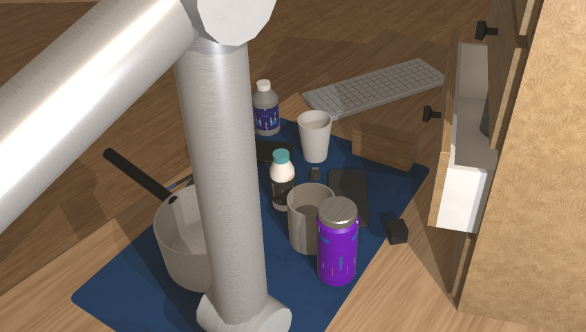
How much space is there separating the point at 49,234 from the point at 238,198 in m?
1.904

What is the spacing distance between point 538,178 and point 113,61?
498 mm

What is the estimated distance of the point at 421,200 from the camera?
3.229 ft

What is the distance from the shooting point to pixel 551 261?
67.7 centimetres

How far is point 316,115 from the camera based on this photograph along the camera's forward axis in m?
1.072

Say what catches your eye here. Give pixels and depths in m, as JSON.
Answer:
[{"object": "bottle", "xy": [265, 109], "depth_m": 1.119}, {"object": "cup", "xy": [316, 137], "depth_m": 1.029}, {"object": "jar", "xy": [336, 240], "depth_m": 0.761}]

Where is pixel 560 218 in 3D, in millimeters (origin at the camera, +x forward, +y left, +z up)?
(630, -328, -64)

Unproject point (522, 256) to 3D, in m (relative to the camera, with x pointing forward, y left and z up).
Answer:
(0.686, -0.307, -0.121)

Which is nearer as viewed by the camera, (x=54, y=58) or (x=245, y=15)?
(x=54, y=58)

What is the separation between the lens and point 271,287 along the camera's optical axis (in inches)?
33.16

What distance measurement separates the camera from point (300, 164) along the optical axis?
108.3 centimetres

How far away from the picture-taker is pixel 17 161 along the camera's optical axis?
0.288m

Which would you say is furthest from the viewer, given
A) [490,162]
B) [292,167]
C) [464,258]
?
[292,167]

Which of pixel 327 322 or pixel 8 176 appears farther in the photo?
pixel 327 322

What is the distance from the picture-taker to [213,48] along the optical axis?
0.369 meters

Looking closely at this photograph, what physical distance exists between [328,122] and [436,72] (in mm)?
419

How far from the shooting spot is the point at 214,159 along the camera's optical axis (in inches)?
16.98

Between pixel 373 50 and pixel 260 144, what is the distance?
1.734ft
